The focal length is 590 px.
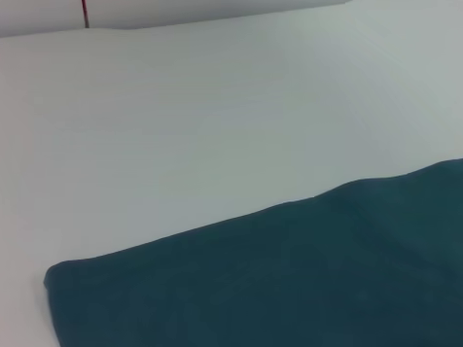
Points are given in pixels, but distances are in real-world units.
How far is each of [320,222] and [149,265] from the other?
0.126 metres

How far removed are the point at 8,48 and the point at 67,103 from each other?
0.524ft

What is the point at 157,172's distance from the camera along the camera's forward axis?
0.483m

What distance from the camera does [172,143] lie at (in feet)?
1.716

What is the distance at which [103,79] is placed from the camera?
24.50 inches

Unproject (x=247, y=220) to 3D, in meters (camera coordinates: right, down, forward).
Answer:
(0.012, 0.034, 0.429)

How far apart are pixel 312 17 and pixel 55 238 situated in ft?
1.640

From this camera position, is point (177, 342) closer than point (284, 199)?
Yes

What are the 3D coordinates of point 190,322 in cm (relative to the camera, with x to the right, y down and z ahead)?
(-2.4, 8.8, 34.7)

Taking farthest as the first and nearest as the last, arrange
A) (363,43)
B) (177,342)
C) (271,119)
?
(363,43) > (271,119) > (177,342)

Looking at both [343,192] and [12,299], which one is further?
[343,192]

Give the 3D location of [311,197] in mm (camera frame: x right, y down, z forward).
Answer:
(61, 18, 453)

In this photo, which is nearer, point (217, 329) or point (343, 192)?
point (217, 329)

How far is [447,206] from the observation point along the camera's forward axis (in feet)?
1.442

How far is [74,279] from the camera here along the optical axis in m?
0.379

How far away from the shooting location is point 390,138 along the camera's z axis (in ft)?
1.723

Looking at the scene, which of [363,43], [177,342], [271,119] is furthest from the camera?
[363,43]

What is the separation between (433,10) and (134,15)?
1.294ft

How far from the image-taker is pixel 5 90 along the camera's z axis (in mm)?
595

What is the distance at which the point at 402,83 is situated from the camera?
619mm

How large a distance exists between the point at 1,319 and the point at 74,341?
51mm

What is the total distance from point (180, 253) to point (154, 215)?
0.158ft

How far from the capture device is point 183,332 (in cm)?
34.0
